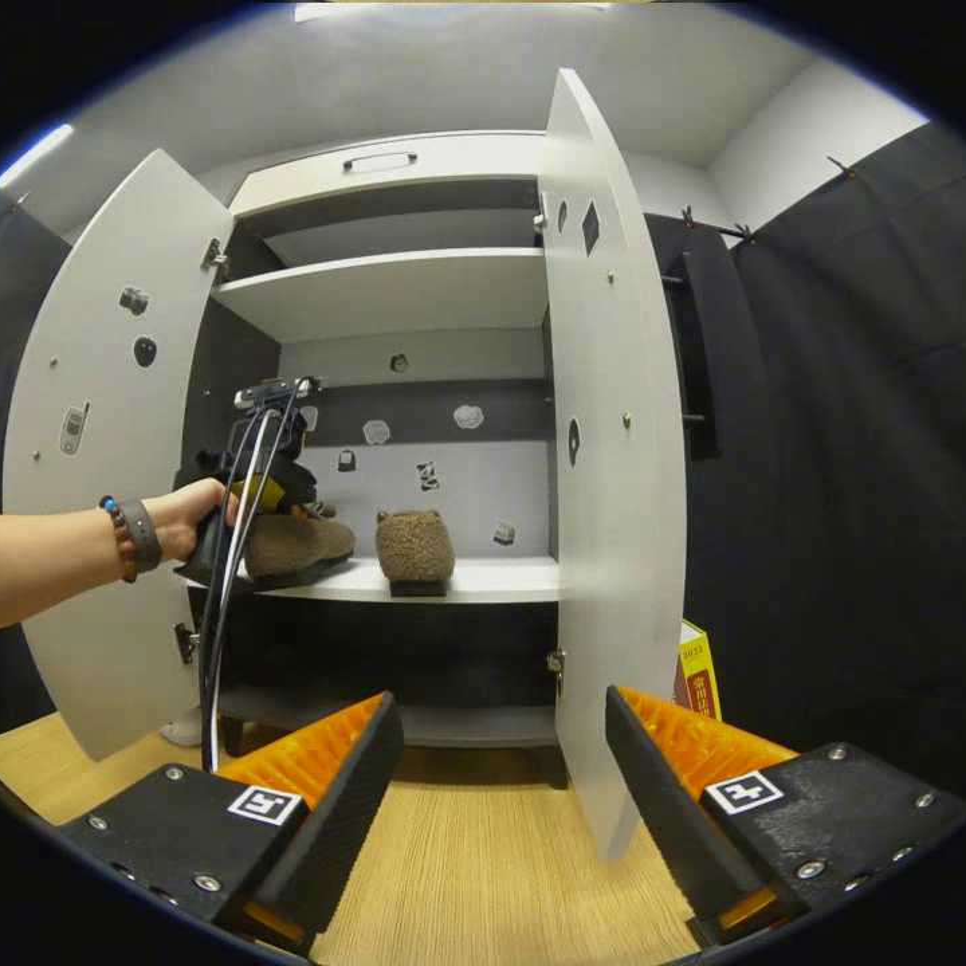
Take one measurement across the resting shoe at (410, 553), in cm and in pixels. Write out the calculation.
Actual size ~ 7.5 cm
Edges: (378, 555), (454, 551)
Size in pixels = sqrt((454 - 378)**2 + (555 - 551)**2) = 76 px
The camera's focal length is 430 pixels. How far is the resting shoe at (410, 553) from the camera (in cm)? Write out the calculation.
Distance from the camera = focal length * actual size / size in pixels = 430 * 7.5 / 76 = 42.4 cm
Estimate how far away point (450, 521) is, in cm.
75.5
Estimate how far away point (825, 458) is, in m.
0.723
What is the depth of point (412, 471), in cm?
75.2
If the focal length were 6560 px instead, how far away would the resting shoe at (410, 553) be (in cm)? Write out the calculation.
Distance from the camera = focal length * actual size / size in pixels = 6560 * 7.5 / 76 = 647.4 cm
